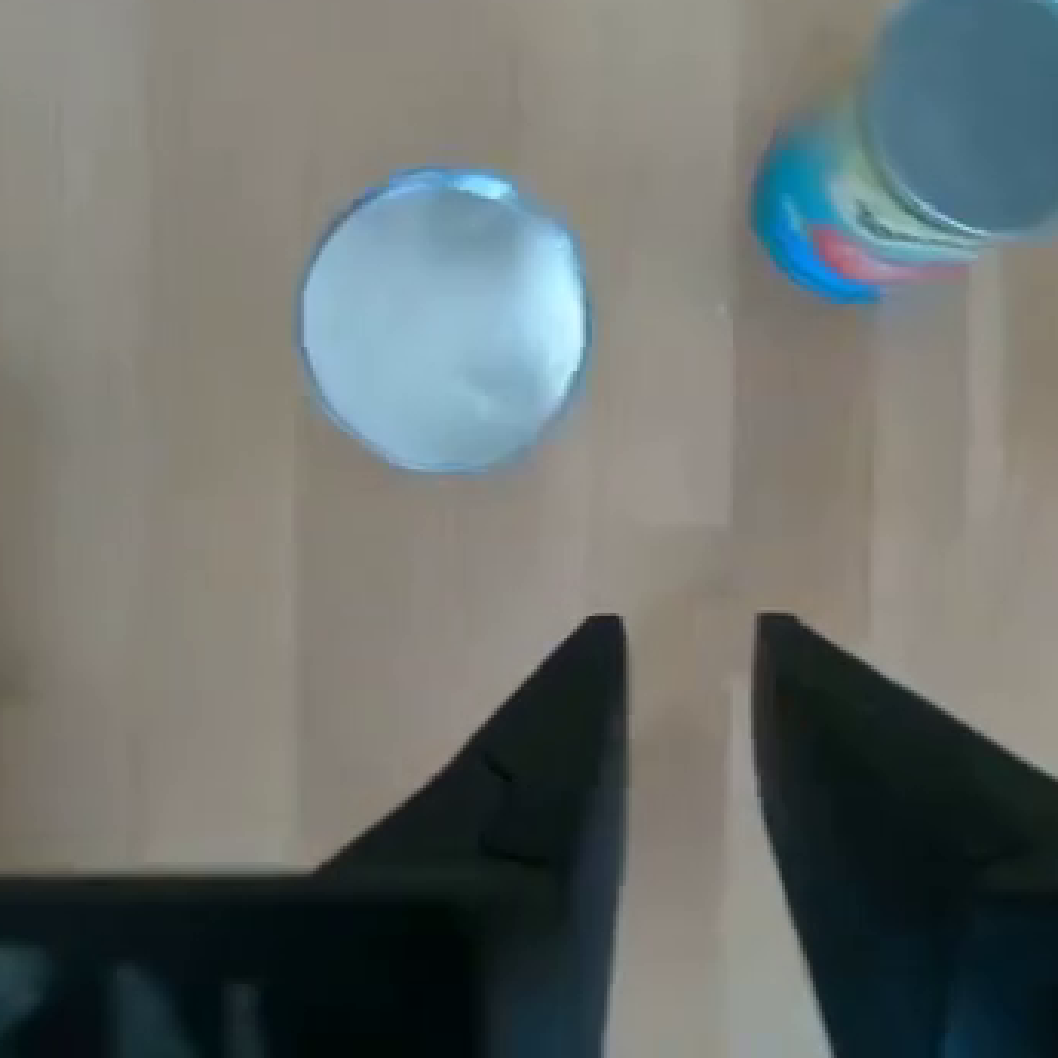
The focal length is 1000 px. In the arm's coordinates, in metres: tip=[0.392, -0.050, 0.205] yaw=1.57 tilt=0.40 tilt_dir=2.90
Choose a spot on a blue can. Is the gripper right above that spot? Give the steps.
Blue can: at (958, 154)
Going straight down, the gripper lands at: (555, 583)
Gap right in the image: about 0.090 m
Gap up in the image: about 0.106 m
Image right, in the arm's axes = (cos(yaw), sin(yaw)) = (cos(1.57), sin(1.57)) = (0.001, 1.000)
Image up, in the arm's axes = (-sin(yaw), cos(yaw)) = (-1.000, 0.001)
Move = gap right * image right + gap up * image up = 0.090 * (0.001, 1.000) + 0.106 * (-1.000, 0.001) = (-0.106, 0.090) m
Target = tip + move = (0.392, -0.050) + (-0.106, 0.090) = (0.286, 0.040) m
Length of the move = sqrt((-0.106)^2 + 0.090^2) = 0.139 m
Lined up (within 0.02 m)? 0.139 >= 0.02, so no
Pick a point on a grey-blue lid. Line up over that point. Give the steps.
Grey-blue lid: at (998, 90)
Going straight down, the gripper lands at: (555, 583)
Gap right in the image: about 0.100 m
Gap up in the image: about 0.122 m
Image right, in the arm's axes = (cos(yaw), sin(yaw)) = (cos(1.57), sin(1.57)) = (0.001, 1.000)
Image up, in the arm's axes = (-sin(yaw), cos(yaw)) = (-1.000, 0.001)
Move = gap right * image right + gap up * image up = 0.100 * (0.001, 1.000) + 0.122 * (-1.000, 0.001) = (-0.122, 0.100) m
Target = tip + move = (0.392, -0.050) + (-0.122, 0.100) = (0.270, 0.050) m
Length of the move = sqrt((-0.122)^2 + 0.100^2) = 0.158 m
Already lined up (within 0.02 m)? 0.158 >= 0.02, so no
